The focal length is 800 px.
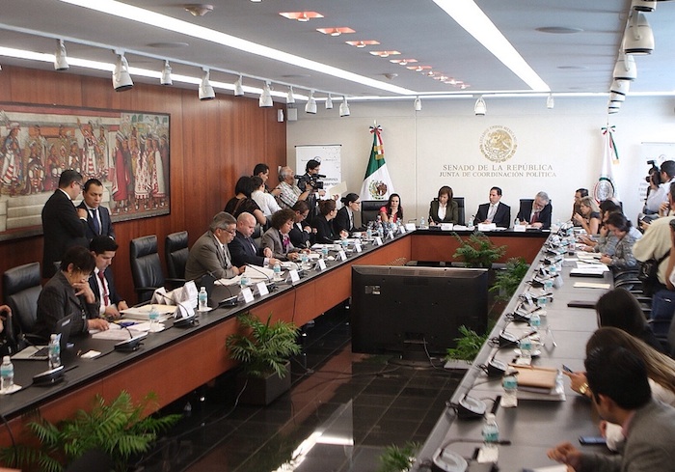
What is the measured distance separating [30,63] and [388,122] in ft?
25.3

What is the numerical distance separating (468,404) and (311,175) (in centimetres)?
869

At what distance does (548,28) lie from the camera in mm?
5773

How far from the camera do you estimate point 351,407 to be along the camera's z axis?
5605 mm

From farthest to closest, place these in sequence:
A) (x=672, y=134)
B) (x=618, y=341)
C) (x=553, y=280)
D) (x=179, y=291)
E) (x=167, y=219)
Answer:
(x=672, y=134)
(x=167, y=219)
(x=553, y=280)
(x=179, y=291)
(x=618, y=341)

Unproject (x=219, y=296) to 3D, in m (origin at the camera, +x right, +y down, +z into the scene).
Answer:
(-0.85, 0.44, 5.80)

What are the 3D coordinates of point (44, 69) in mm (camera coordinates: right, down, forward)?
(-2873, -1628, 7895)

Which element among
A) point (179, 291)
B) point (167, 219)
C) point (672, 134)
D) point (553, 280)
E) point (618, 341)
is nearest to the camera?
point (618, 341)

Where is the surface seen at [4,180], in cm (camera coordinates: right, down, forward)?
(-303, -51, 732)

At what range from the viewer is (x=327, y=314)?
8812 mm

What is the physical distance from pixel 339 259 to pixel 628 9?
3.99 metres

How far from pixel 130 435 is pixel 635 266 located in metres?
5.01

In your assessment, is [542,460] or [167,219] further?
[167,219]

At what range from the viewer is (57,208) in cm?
690

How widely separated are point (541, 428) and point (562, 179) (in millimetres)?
10991

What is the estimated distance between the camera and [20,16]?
5.07 meters

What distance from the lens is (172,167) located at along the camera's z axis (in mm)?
10164

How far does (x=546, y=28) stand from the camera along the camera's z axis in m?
5.78

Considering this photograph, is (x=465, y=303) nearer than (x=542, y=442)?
No

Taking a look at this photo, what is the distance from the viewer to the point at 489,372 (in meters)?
3.67

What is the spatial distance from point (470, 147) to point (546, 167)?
1.32 m

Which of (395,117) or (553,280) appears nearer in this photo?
(553,280)

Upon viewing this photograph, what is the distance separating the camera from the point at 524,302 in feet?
18.1
